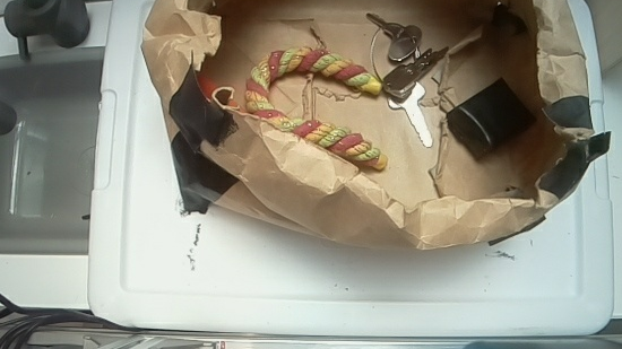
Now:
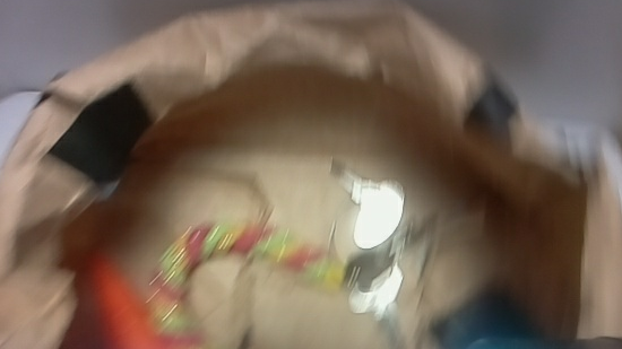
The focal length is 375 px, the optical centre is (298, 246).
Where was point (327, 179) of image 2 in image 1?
[365, 23]
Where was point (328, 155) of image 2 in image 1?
[364, 8]
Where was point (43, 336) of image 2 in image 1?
[206, 46]
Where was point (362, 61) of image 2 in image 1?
out of view
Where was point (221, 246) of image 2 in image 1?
[292, 63]
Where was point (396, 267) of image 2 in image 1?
[420, 80]
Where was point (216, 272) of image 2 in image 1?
[290, 83]
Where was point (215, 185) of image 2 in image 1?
[284, 30]
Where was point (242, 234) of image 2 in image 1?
[307, 55]
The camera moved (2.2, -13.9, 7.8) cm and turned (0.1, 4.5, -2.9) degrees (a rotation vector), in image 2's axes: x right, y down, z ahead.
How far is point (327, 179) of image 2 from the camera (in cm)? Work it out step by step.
In image 1: (365, 23)
Lens distortion: too large to triangulate
Depth ≈ 22.0 cm
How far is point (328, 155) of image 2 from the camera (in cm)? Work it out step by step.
In image 1: (364, 8)
Lens distortion: too large to triangulate
Depth ≈ 21.9 cm
